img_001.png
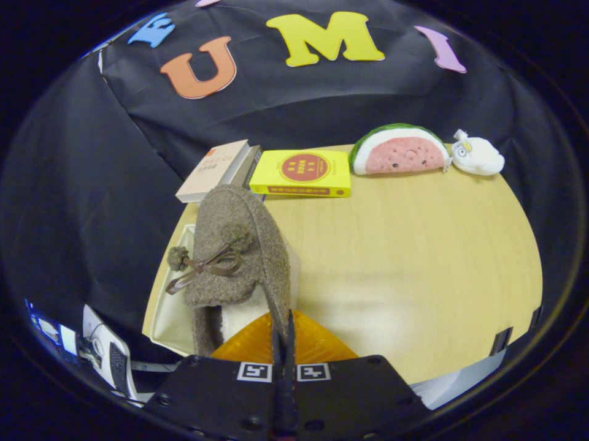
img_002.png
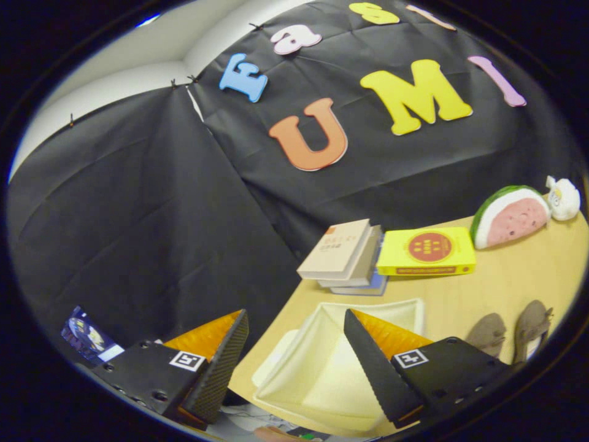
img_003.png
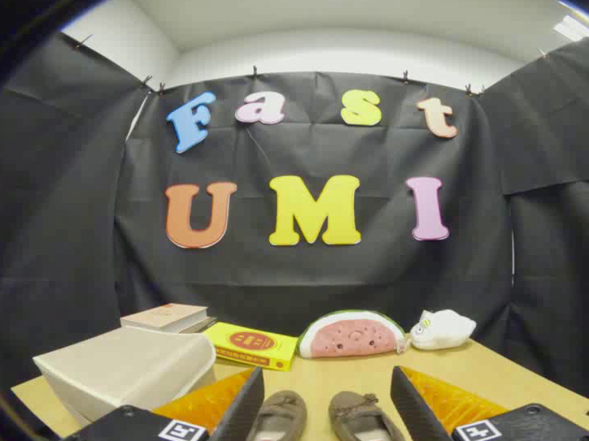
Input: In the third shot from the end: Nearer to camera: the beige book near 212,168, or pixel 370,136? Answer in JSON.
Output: {"result": "pixel 370,136"}
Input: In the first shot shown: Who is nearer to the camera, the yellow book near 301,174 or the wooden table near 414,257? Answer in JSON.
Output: {"result": "wooden table"}
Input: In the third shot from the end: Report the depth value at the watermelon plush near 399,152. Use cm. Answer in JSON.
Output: {"result_cm": 44.1}
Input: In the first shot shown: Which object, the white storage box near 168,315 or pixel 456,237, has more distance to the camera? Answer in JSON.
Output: {"result": "pixel 456,237"}
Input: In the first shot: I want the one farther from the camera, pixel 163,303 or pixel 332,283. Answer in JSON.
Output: {"result": "pixel 332,283"}
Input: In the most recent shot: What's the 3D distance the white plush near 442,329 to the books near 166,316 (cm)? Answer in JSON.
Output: {"result_cm": 81.3}
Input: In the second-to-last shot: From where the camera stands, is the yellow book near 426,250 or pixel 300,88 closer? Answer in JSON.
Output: {"result": "yellow book near 426,250"}
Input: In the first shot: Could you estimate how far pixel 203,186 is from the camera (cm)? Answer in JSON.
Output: {"result_cm": 50.2}
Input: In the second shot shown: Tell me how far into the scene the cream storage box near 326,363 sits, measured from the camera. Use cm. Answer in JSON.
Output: {"result_cm": 30.2}
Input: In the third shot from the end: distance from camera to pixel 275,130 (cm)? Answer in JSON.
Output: {"result_cm": 74.1}
